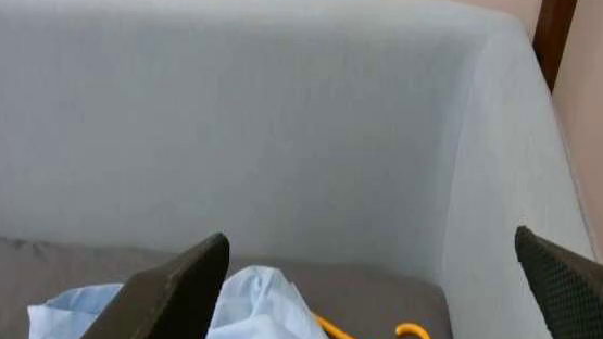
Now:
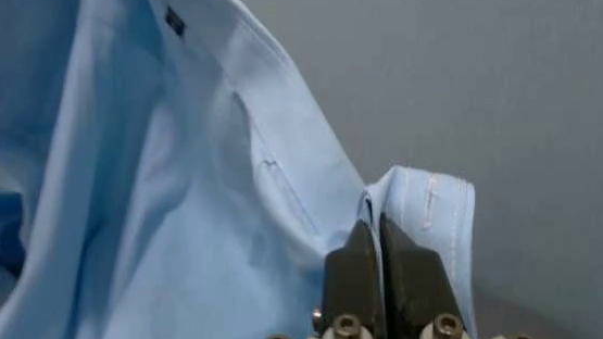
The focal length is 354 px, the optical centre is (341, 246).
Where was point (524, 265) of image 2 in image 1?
[331, 238]
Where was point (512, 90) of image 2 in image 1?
[286, 134]
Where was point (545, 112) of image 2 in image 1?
[309, 140]
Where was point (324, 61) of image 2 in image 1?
[161, 156]
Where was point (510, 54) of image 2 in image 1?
[277, 114]
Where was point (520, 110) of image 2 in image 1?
[295, 144]
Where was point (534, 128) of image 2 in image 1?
[306, 152]
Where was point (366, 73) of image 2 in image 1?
[193, 154]
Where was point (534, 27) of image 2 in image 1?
[285, 94]
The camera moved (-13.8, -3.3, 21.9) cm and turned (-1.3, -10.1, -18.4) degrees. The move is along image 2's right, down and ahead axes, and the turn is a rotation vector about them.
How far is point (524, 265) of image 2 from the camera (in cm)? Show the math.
In image 1: (331, 238)
Lens distortion: small
Corrected for the turn = (331, 238) rotated by (1.3, 10.1, 18.4) degrees = (397, 237)
Parallax in x = 397 - 524 = -127 px
Pixels from centre = 397 - 341 = 56 px
Depth = (focal length · move right - pixels from centre · move ahead) / parallax = (354 · (-13.8) - 56 · 21.9) / (-127) = (-4885.2 - 1226.4) / (-127) = -6111.6 / (-127) = 48.1 cm
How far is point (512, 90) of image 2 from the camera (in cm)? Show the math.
In image 1: (286, 134)
Lens distortion: small, but non-square pixels can throw off triangulation
Estimated depth ≈ 41.8 cm
